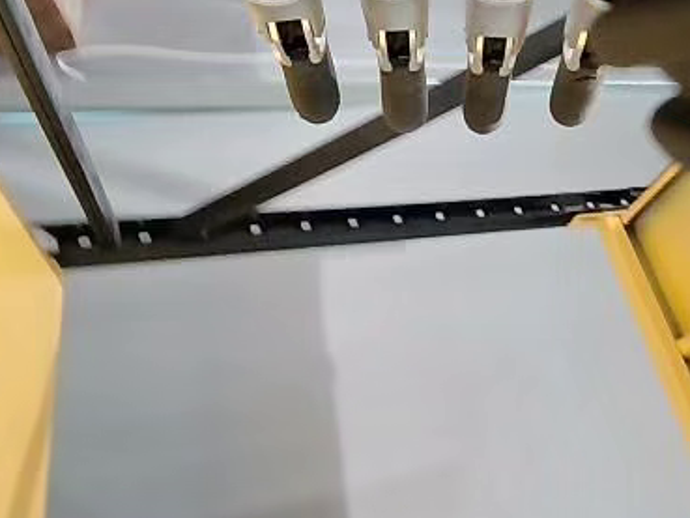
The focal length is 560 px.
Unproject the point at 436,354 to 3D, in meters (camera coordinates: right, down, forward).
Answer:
(0.147, 0.148, 0.882)

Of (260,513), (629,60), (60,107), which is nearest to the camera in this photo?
(629,60)

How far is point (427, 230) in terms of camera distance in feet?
2.188

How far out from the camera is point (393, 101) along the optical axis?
0.166 m

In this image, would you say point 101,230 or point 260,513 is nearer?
point 101,230

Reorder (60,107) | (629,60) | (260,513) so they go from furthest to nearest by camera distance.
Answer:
(260,513)
(60,107)
(629,60)

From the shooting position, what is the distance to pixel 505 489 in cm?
81.1

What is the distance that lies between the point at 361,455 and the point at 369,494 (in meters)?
0.050

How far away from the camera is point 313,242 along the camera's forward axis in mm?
648

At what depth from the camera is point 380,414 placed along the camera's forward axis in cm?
83.7

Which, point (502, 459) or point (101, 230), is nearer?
point (101, 230)

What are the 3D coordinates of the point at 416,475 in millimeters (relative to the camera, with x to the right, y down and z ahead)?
(104, 301, 807)

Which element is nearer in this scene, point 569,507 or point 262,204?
point 262,204

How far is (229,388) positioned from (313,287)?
0.188 m

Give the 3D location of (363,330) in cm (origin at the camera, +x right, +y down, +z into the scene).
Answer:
(3.4, 10.8, 88.5)

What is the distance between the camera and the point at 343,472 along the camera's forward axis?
0.798 m

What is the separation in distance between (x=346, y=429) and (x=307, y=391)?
76mm

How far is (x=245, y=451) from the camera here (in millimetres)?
796

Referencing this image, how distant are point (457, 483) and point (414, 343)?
207 mm

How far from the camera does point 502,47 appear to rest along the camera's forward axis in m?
0.138

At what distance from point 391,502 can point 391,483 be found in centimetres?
2.3

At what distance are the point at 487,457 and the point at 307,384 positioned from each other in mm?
281

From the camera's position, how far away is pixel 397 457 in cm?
81.4
